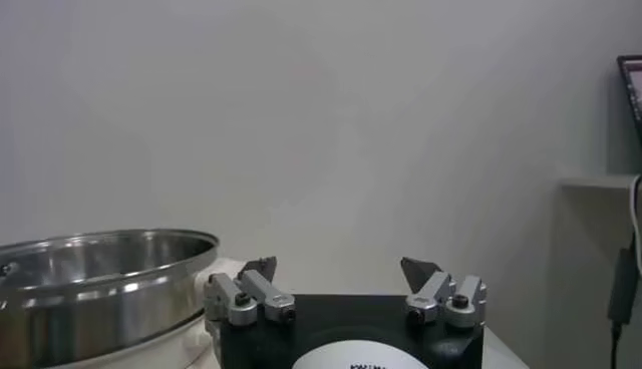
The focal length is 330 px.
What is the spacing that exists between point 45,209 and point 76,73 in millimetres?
269

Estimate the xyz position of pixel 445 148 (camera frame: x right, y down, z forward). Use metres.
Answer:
(0.273, -0.084, 0.738)

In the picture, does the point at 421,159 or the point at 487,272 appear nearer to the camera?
the point at 421,159

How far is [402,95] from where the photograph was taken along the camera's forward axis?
27.83 inches

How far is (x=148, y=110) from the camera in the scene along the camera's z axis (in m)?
0.636

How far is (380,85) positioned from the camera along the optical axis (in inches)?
27.41

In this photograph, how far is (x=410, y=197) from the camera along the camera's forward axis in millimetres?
741

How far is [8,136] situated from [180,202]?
319mm

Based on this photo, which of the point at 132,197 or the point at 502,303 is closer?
the point at 132,197

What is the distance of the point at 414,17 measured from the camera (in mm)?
680

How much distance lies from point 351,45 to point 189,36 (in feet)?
1.038

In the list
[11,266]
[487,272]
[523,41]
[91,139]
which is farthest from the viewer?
[487,272]

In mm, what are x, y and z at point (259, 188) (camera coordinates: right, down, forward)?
(-138, 4, 695)

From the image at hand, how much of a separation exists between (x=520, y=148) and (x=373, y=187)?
369 mm

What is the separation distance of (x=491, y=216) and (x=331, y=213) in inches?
15.21

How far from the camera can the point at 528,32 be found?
2.401 feet

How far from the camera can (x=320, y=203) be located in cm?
72.0

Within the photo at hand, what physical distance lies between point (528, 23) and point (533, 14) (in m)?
0.022

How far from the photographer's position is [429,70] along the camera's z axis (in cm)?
70.7

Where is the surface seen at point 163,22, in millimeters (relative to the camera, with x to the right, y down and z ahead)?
(-302, -305, 609)

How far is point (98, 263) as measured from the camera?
1.649 ft

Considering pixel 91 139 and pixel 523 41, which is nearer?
pixel 91 139

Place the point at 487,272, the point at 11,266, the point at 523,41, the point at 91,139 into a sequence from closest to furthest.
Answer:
the point at 11,266, the point at 91,139, the point at 523,41, the point at 487,272
